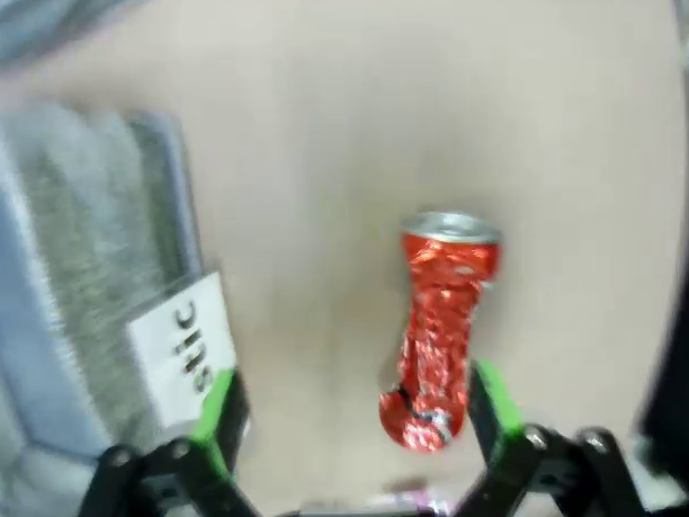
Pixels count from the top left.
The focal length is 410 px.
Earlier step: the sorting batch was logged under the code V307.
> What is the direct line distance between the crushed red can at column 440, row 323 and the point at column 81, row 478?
It's about 12 inches.
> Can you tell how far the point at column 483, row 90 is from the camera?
8 inches.
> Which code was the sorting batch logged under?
V307
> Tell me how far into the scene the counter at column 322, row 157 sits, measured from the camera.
The camera is 8 inches from the counter at column 322, row 157.
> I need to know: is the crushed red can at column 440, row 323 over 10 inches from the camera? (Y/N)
N.
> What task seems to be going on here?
The gripper seems to be about to pick up a crushed can, perhaps to sort it for recycling.
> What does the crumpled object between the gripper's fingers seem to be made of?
Thin metal
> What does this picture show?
A gripper with black and green fingers is held over a pale tan surface with a crushed red can on it, beside a grey-blue container with a white label.
